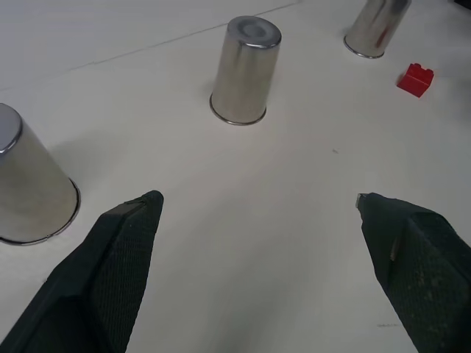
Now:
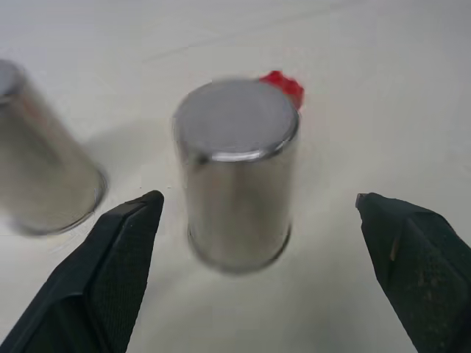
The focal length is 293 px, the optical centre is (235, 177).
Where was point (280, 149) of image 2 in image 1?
moved
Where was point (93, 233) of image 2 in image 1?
on the gripper
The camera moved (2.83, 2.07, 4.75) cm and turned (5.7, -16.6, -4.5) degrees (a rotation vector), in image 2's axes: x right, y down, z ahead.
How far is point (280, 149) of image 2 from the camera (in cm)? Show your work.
Match in image 1: it moved, so can't triangulate
Depth ≈ 9.8 cm
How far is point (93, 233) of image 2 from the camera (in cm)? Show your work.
Match in image 1: it moves with the camera, so can't triangulate
Depth ≈ 6.8 cm
